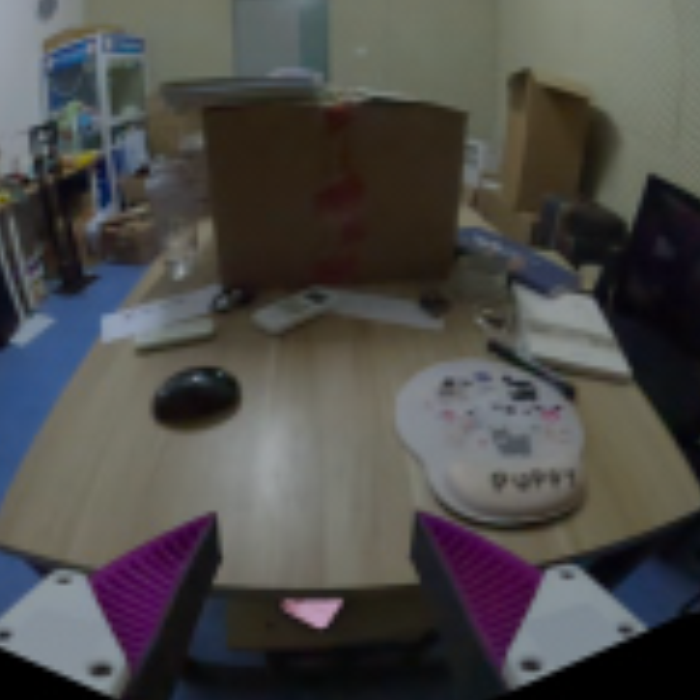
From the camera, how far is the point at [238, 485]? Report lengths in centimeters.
I'd say 37.4 cm.

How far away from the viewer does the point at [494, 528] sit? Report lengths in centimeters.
Around 33.9 cm.

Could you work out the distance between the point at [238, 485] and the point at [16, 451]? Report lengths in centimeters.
About 144.7 cm apart.

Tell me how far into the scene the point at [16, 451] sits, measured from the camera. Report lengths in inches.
Roughly 47.4 in from the viewpoint.

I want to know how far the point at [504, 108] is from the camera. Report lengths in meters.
About 3.237 m.

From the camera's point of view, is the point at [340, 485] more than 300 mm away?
Yes.

